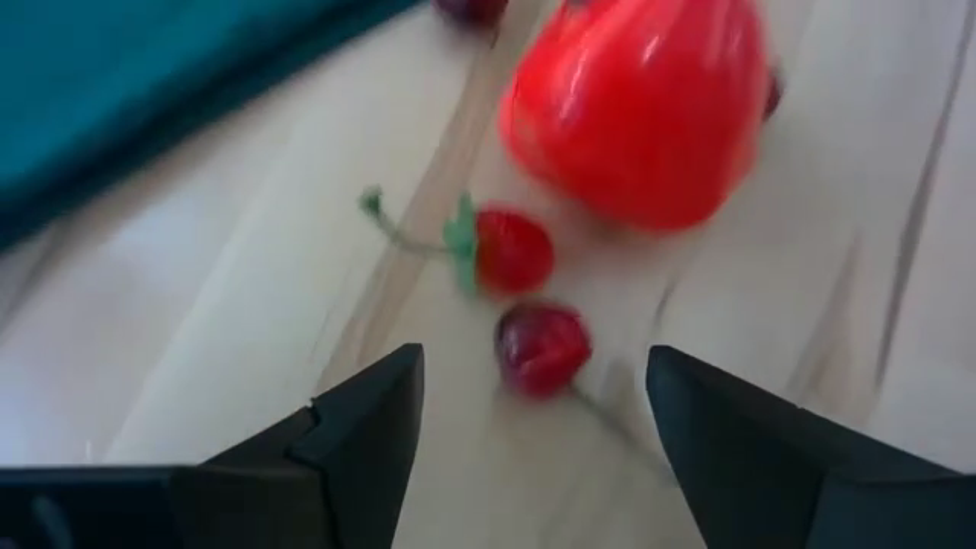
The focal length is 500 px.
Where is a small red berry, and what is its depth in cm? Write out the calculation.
Position in the image: (543, 349)
Edge pixels: (542, 302), (542, 397)
Apparent size = 397 - 302 = 95 px
Actual size ~ 2.3 cm
Distance from the camera = focal length * actual size / apparent size = 500 * 2.3 / 95 = 12.1 cm
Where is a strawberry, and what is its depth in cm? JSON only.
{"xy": [496, 246], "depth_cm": 12.4}
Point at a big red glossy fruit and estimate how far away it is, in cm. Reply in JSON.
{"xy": [635, 99], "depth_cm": 9.4}
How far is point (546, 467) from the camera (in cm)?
12.3
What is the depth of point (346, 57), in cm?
16.0
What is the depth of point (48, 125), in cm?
14.7
